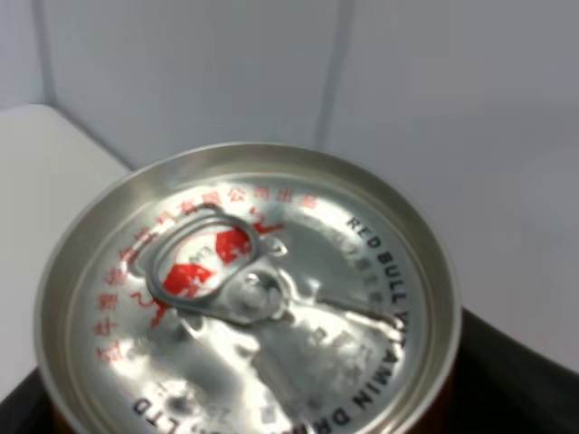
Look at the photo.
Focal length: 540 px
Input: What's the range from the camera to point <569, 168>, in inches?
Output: Approximately 11.0 inches.
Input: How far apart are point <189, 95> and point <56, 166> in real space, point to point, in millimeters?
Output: Approximately 221 millimeters.
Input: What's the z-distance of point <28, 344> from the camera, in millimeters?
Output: Approximately 434 millimeters.
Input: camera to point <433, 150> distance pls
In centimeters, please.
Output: Approximately 32.6 centimeters.
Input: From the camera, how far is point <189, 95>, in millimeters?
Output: Approximately 460 millimeters.
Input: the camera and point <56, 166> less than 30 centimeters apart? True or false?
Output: False.
